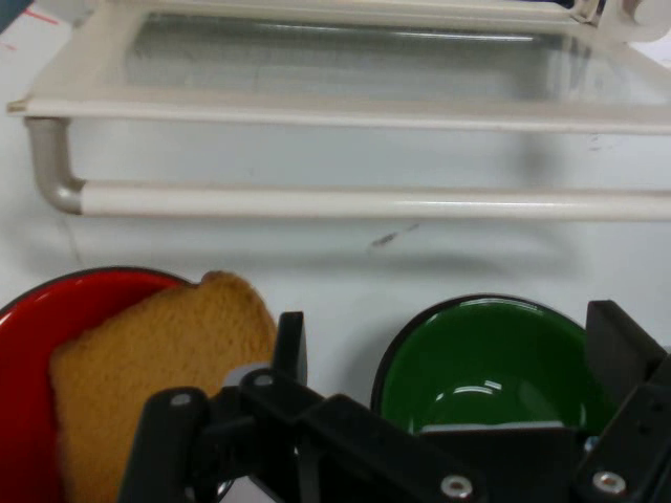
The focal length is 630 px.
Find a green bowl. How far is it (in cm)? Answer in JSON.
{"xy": [493, 361], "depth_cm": 40.8}
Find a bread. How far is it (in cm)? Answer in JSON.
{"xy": [185, 335], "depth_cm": 33.8}
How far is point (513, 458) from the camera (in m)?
0.11
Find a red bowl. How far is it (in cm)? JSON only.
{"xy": [49, 314], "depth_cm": 35.4}
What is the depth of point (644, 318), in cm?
46.8
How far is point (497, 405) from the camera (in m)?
0.41
